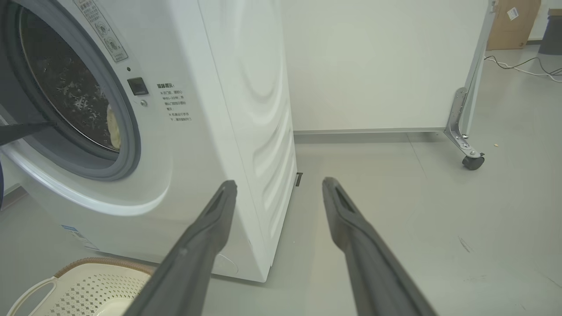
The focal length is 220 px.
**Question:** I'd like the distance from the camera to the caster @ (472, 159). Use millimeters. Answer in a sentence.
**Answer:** The distance from the camera to the caster @ (472, 159) is 701 mm.

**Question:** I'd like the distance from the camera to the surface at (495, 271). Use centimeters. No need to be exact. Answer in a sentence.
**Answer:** The range from the camera to the surface at (495, 271) is 44 cm.

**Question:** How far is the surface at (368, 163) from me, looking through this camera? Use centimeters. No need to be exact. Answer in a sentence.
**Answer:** From the lens, the surface at (368, 163) is about 82 cm away.

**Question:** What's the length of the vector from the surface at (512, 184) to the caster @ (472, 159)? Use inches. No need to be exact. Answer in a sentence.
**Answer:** The vector from the surface at (512, 184) to the caster @ (472, 159) has a length of 5 in.

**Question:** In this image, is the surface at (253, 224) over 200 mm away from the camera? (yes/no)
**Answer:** yes

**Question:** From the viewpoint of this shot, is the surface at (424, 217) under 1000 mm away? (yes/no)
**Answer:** yes

